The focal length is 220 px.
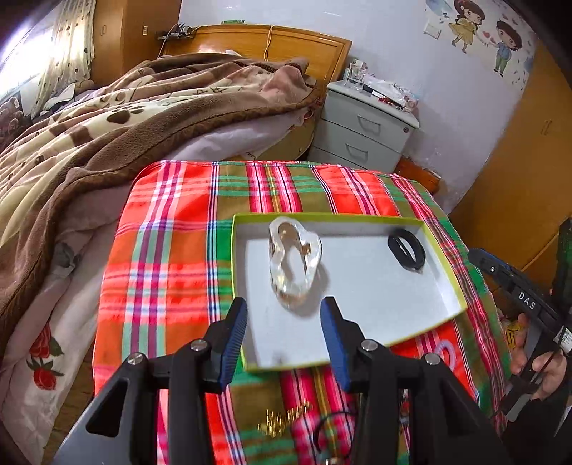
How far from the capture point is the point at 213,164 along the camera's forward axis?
311 millimetres

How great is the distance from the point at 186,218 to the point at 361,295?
218 millimetres

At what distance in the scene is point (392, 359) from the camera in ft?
0.217

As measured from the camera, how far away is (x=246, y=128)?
1.621ft

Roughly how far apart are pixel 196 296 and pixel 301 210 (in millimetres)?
166

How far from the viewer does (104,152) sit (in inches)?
11.43

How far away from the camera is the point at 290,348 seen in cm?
17.8

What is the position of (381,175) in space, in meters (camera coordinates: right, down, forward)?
(0.200, -0.144, 0.398)

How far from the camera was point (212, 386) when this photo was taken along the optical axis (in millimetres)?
63

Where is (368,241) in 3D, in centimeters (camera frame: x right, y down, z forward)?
(11.3, -0.6, 27.5)

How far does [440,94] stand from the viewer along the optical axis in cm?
76.8

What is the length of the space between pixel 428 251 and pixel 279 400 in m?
0.282

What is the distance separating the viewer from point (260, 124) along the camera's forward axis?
0.524m

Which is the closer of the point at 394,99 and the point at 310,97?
the point at 310,97

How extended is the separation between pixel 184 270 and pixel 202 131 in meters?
0.355

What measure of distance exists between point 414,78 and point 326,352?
1.381 m

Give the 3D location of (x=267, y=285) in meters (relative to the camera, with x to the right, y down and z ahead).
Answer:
(-0.015, 0.038, 0.213)

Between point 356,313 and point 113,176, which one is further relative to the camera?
point 113,176

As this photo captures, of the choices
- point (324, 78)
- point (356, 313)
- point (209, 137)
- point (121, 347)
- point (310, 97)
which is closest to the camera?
point (121, 347)

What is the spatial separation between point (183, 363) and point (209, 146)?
1.529 ft

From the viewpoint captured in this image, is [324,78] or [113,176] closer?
[113,176]

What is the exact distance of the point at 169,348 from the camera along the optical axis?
0.155 m

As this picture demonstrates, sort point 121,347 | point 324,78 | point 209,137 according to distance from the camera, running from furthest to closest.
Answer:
point 324,78 > point 209,137 > point 121,347
